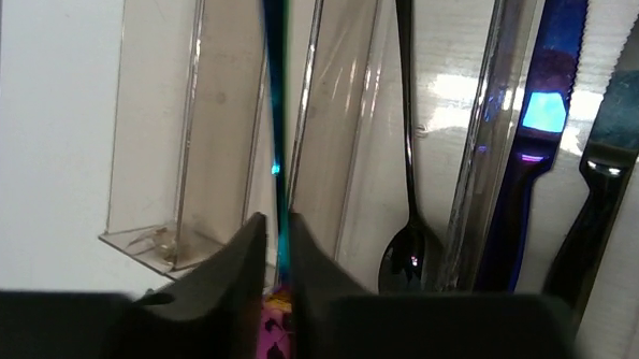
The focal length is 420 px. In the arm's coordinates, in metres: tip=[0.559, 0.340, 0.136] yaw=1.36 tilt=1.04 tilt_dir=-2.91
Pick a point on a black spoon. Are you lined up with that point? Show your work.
Black spoon: pixel (405, 126)
Spot straight below the gripper: (400, 206)
Gap right in the image: about 0.005 m
Gap up in the image: about 0.045 m
Image right, in the arm's axes = (cos(yaw), sin(yaw)) = (cos(1.36), sin(1.36)) = (0.209, 0.978)
Image up, in the arm's axes = (-sin(yaw), cos(yaw)) = (-0.978, 0.209)
Move = gap right * image right + gap up * image up = 0.005 * (0.209, 0.978) + 0.045 * (-0.978, 0.209) = (-0.043, 0.014) m
Goal = tip + move = (0.559, 0.340) + (-0.043, 0.014) = (0.516, 0.354) m
Distance to move = sqrt((-0.043)^2 + 0.014^2) = 0.045 m
Lined up (within 0.02 m)? 0.045 >= 0.02, so no
